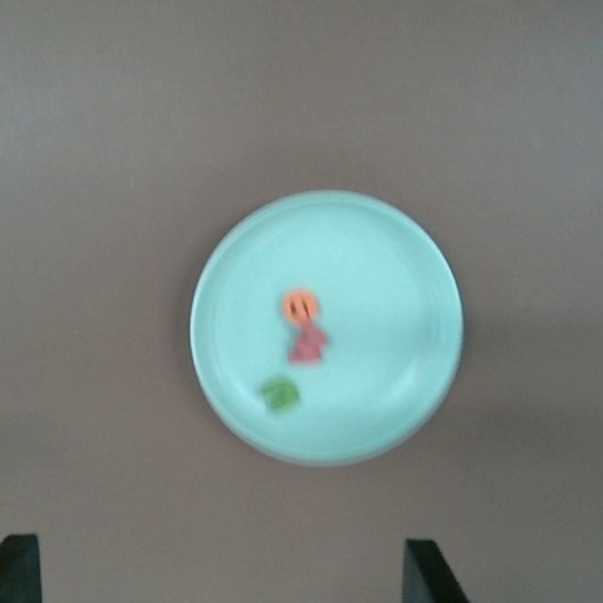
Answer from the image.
- Would the green plate go between two walls 0.09 m apart? Write 1 for yes and 0 for no.
- 0
- What's the range from the camera to the green plate?
- Roughly 0.456 m.
